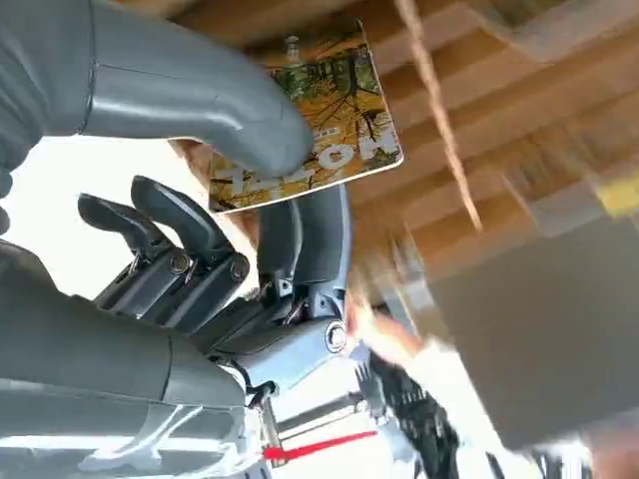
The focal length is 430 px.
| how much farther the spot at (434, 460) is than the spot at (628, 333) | 162 cm. |
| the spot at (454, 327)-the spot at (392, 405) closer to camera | The spot at (454, 327). |
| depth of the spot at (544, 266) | 32 cm. |
